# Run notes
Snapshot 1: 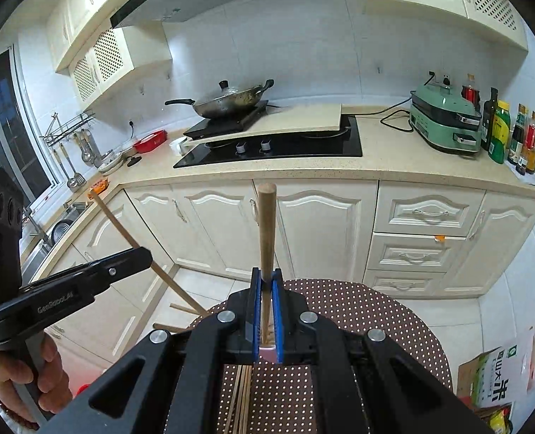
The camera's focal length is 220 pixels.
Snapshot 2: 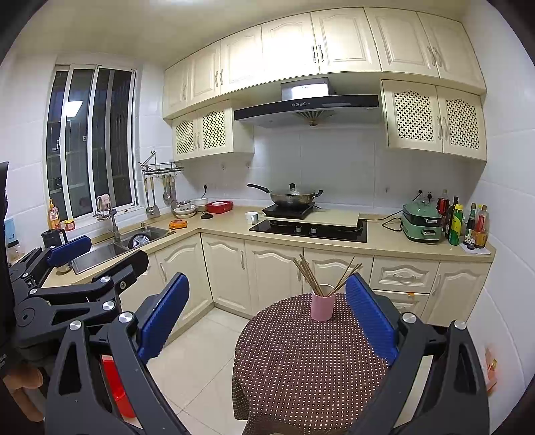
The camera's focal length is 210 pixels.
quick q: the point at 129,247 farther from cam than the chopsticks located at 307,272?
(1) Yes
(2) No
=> 1
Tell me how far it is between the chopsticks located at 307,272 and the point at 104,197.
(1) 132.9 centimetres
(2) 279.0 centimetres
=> 1
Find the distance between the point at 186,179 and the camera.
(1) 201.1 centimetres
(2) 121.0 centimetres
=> 1
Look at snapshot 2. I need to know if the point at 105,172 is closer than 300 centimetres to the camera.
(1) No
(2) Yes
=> 2
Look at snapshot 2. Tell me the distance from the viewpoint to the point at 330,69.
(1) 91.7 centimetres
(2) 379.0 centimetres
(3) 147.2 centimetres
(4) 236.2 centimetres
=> 1
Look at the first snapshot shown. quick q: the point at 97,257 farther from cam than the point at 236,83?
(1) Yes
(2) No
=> 2
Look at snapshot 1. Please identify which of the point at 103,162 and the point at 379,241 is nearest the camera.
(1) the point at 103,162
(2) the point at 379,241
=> 2
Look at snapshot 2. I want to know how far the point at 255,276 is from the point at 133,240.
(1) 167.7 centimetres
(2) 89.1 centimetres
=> 2
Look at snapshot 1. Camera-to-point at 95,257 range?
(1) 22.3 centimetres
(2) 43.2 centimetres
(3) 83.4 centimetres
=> 3
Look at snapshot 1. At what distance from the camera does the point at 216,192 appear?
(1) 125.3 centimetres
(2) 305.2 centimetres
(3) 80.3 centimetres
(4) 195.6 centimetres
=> 3
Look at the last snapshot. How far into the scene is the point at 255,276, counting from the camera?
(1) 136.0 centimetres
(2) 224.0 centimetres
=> 1
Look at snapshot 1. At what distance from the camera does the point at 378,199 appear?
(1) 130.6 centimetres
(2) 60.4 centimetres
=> 2
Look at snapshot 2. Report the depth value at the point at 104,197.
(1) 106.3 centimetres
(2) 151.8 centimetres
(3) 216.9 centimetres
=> 1
